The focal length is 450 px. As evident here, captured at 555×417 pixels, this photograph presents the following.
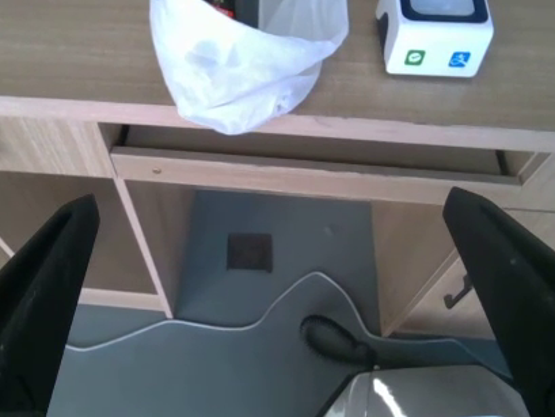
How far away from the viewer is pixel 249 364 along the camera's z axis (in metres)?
1.00

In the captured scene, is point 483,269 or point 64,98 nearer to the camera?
point 483,269

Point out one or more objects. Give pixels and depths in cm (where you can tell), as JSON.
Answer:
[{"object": "white scanner", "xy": [438, 22], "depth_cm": 47.2}, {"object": "white shopping bag", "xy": [235, 55], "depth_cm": 38.1}, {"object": "grey floor", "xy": [228, 394], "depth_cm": 96.2}, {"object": "pale cable", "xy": [227, 329]}]

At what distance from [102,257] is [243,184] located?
564mm

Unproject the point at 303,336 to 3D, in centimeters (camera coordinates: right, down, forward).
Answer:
(5.6, 29.9, 105.0)

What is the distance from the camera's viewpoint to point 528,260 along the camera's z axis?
0.11m

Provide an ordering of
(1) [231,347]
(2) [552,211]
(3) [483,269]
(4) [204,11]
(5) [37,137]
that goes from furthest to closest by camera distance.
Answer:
(1) [231,347], (2) [552,211], (5) [37,137], (4) [204,11], (3) [483,269]

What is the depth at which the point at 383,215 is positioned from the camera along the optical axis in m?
1.14

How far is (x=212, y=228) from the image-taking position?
1.19 meters

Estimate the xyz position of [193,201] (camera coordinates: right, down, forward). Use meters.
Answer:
(-0.229, -0.016, 1.192)

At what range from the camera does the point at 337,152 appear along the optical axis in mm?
566

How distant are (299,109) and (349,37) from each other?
0.14 metres

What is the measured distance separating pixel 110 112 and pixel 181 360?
0.69 metres

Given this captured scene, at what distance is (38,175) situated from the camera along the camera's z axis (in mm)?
873

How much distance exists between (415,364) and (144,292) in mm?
629

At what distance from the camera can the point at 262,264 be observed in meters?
1.15

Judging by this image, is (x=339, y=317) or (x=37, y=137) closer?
(x=37, y=137)

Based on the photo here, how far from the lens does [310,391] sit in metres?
0.98
